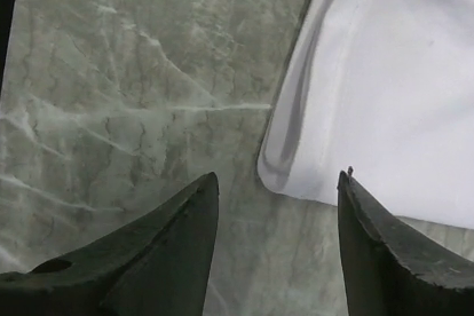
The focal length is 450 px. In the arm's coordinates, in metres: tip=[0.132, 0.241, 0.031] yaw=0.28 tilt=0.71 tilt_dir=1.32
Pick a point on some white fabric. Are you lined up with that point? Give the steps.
White fabric: at (469, 69)
Spot straight below the gripper: (254, 164)
Gap right in the image ~ 0.100 m
Gap up in the image ~ 0.030 m
Image right, in the arm's axes = (cos(yaw), sin(yaw)) = (cos(0.28), sin(0.28)) = (0.961, 0.276)
Image up, in the arm's axes = (-sin(yaw), cos(yaw)) = (-0.276, 0.961)
Move = gap right * image right + gap up * image up = 0.100 * (0.961, 0.276) + 0.030 * (-0.276, 0.961) = (0.088, 0.056) m
Target = tip + move = (0.132, 0.241) + (0.088, 0.056) = (0.220, 0.297) m
Distance to move = sqrt(0.088**2 + 0.056**2) = 0.104 m
Lined up (within 0.02 m)? 0.104 >= 0.02, so no
